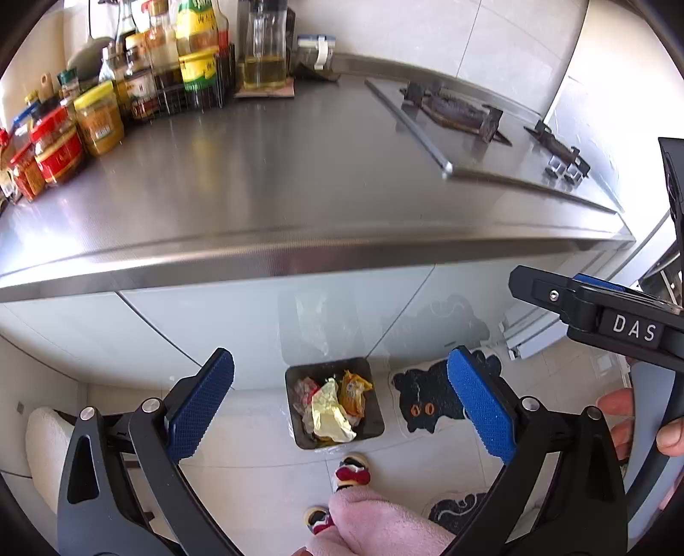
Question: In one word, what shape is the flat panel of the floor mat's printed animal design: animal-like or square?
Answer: Animal-like

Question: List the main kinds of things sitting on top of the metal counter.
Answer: Jars, bottles, a gas stove

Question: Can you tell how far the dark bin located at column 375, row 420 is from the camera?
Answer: 537 mm.

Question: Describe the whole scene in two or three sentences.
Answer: A kitchen is seen from above, with a shiny metal counter along white cabinets and pale floor tiles below. Jars and bottles crowd the counter's left end, and a gas stove is set at the right. A black gripper with blue pads frames the lower part of the view, with an open container of rubbish and someone's pink-clad leg between its jaws.

